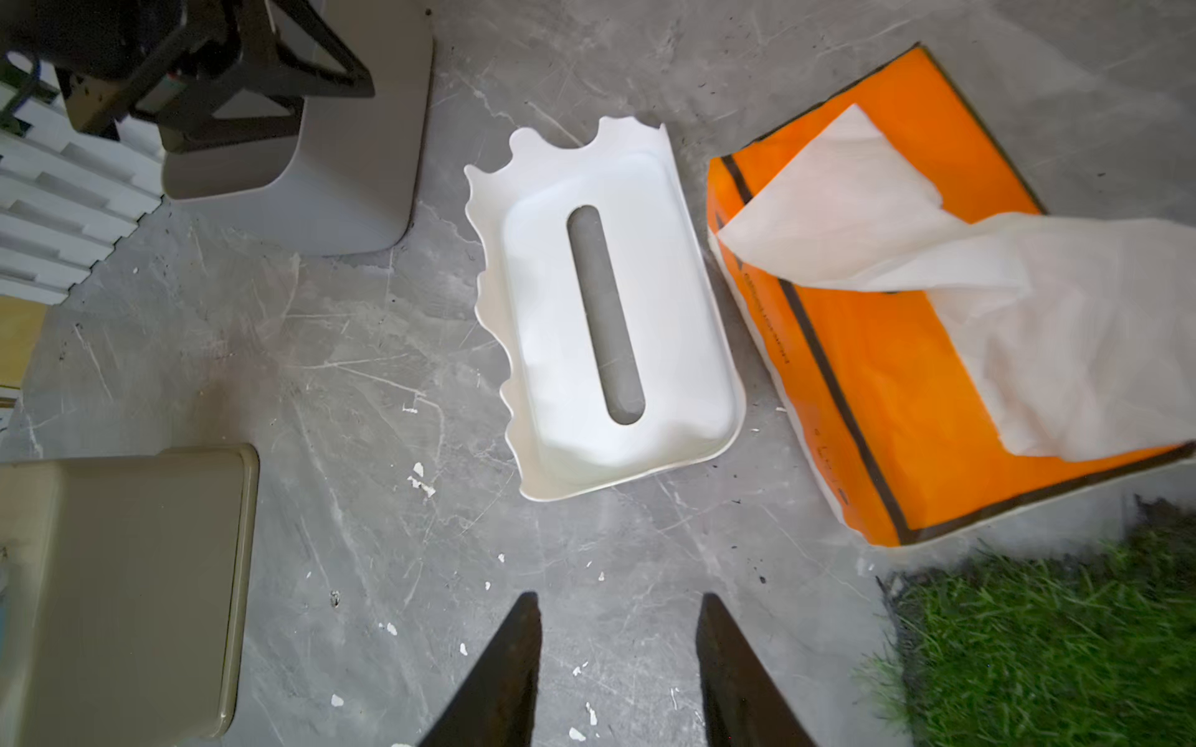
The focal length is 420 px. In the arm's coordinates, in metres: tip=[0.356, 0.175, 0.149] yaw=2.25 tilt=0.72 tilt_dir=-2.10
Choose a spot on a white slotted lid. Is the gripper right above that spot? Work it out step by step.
White slotted lid: at (679, 335)
Spot straight below the gripper: (689, 527)
Offset right in the image ≈ -0.002 m
Offset up in the image ≈ 0.102 m
Image right, in the arm's axes = (cos(yaw), sin(yaw)) = (cos(2.25), sin(2.25)) = (-0.628, 0.778)
Image up, in the arm's axes = (-sin(yaw), cos(yaw)) = (-0.778, -0.628)
Move = offset right × image right + offset up × image up = -0.002 × (-0.628, 0.778) + 0.102 × (-0.778, -0.628) = (-0.078, -0.066) m
Goal = tip + move = (0.356, 0.175) + (-0.078, -0.066) = (0.278, 0.109) m
Distance to move = √((-0.078)² + (-0.066)²) = 0.102 m
Lined up (within 0.02 m)? 0.102 ≥ 0.02, so no
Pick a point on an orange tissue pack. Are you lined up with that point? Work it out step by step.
Orange tissue pack: at (874, 401)
Spot straight below the gripper: (689, 527)
Offset right in the image ≈ 0.074 m
Offset up in the image ≈ 0.052 m
Image right, in the arm's axes = (cos(yaw), sin(yaw)) = (cos(2.25), sin(2.25)) = (-0.628, 0.778)
Image up, in the arm's axes = (-sin(yaw), cos(yaw)) = (-0.778, -0.628)
Move = offset right × image right + offset up × image up = 0.074 × (-0.628, 0.778) + 0.052 × (-0.778, -0.628) = (-0.087, 0.025) m
Goal = tip + move = (0.356, 0.175) + (-0.087, 0.025) = (0.269, 0.200) m
Distance to move = √((-0.087)² + 0.025²) = 0.091 m
Lined up (within 0.02 m)? 0.091 ≥ 0.02, so no
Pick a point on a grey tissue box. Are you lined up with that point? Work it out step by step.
Grey tissue box: at (375, 162)
Spot straight below the gripper: (689, 527)
Offset right in the image ≈ -0.203 m
Offset up in the image ≈ 0.221 m
Image right, in the arm's axes = (cos(yaw), sin(yaw)) = (cos(2.25), sin(2.25)) = (-0.628, 0.778)
Image up, in the arm's axes = (-sin(yaw), cos(yaw)) = (-0.778, -0.628)
Move = offset right × image right + offset up × image up = -0.203 × (-0.628, 0.778) + 0.221 × (-0.778, -0.628) = (-0.044, -0.297) m
Goal = tip + move = (0.356, 0.175) + (-0.044, -0.297) = (0.312, -0.122) m
Distance to move = √((-0.044)² + (-0.297)²) = 0.300 m
Lined up (within 0.02 m)? 0.300 ≥ 0.02, so no
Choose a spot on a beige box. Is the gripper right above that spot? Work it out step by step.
Beige box: at (129, 581)
Spot straight below the gripper: (689, 527)
Offset right in the image ≈ -0.355 m
Offset up in the image ≈ -0.041 m
Image right, in the arm's axes = (cos(yaw), sin(yaw)) = (cos(2.25), sin(2.25)) = (-0.628, 0.778)
Image up, in the arm's axes = (-sin(yaw), cos(yaw)) = (-0.778, -0.628)
Move = offset right × image right + offset up × image up = -0.355 × (-0.628, 0.778) + (-0.041) × (-0.778, -0.628) = (0.255, -0.250) m
Goal = tip + move = (0.356, 0.175) + (0.255, -0.250) = (0.611, -0.075) m
Distance to move = √(0.255² + (-0.250)²) = 0.357 m
Lined up (within 0.02 m)? 0.357 ≥ 0.02, so no
